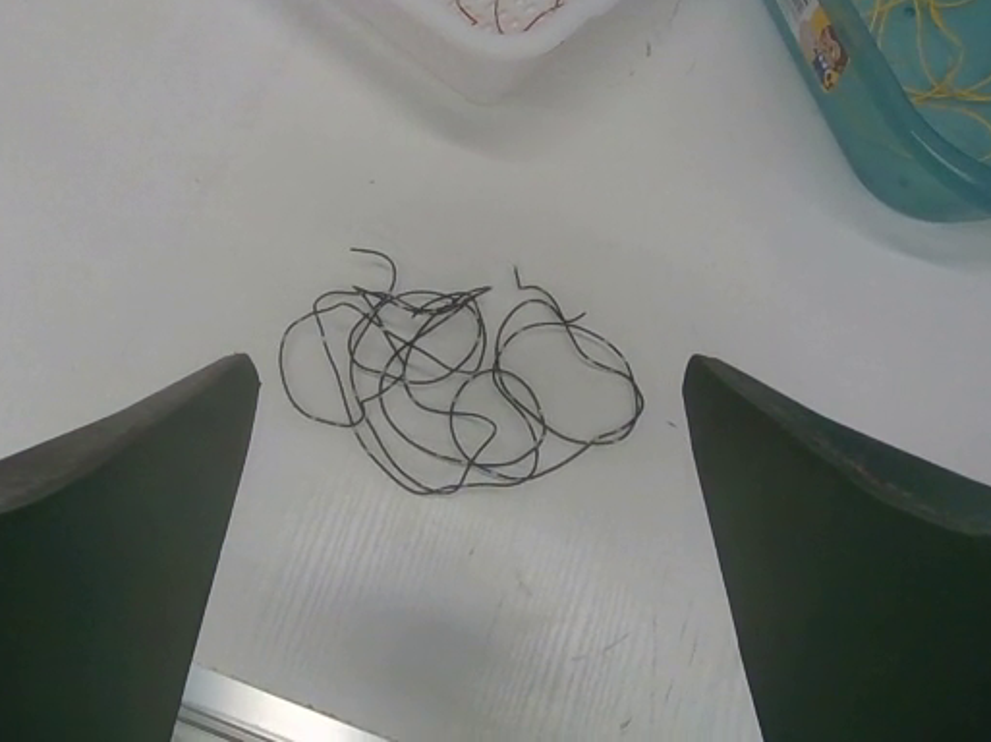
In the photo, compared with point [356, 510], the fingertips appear higher.
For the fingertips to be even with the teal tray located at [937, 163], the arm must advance 204 mm.
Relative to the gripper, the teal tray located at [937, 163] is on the right.
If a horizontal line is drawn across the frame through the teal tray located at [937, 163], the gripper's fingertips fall below it.
